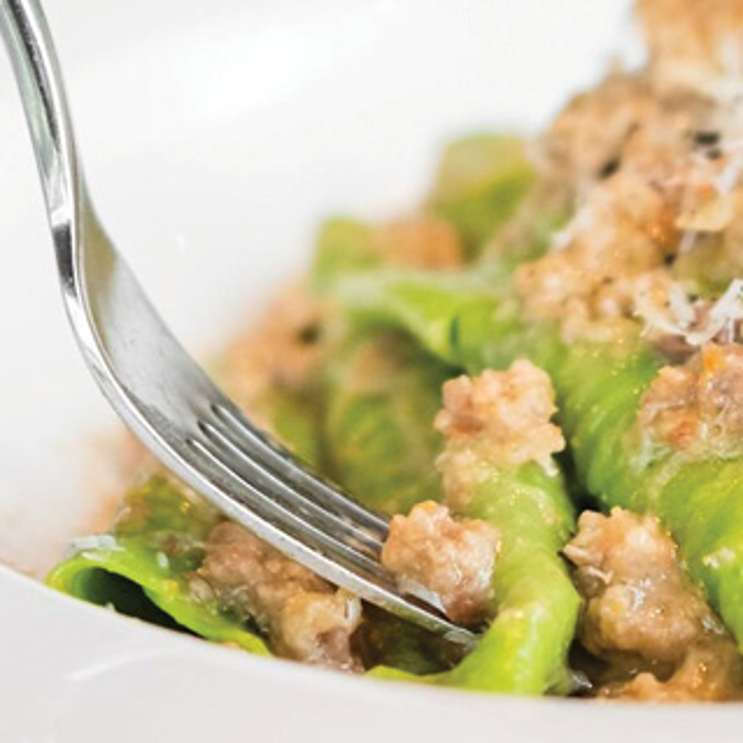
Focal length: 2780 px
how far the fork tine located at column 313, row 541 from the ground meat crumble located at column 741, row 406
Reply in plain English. About 0.05 m.
